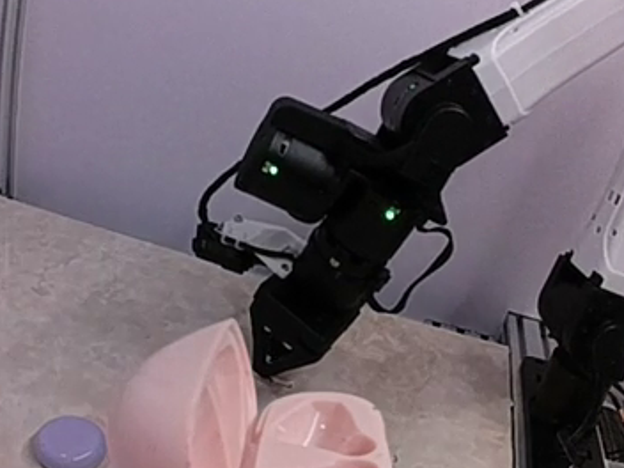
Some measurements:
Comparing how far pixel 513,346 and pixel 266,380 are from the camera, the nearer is pixel 266,380.
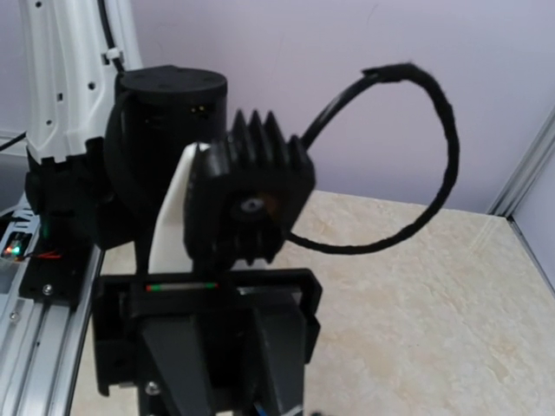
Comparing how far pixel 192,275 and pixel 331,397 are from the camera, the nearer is pixel 192,275.
